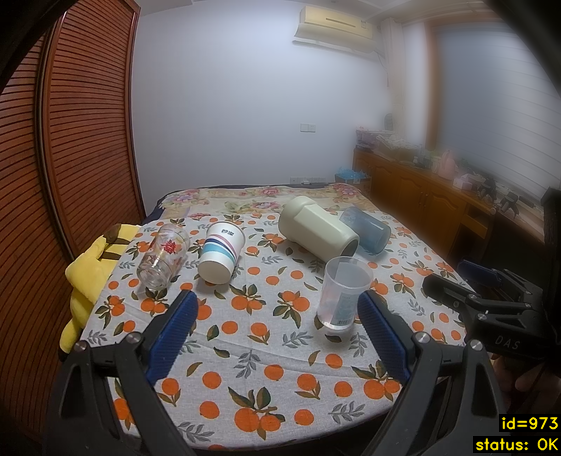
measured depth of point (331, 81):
72.7 inches
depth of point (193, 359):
7.8 inches
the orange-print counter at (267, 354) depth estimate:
8.5 inches
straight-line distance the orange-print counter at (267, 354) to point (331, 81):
97.1 inches
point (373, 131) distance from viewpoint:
73.4 inches
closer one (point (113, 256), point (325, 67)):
point (113, 256)
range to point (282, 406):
6.3 inches
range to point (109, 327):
8.2 inches
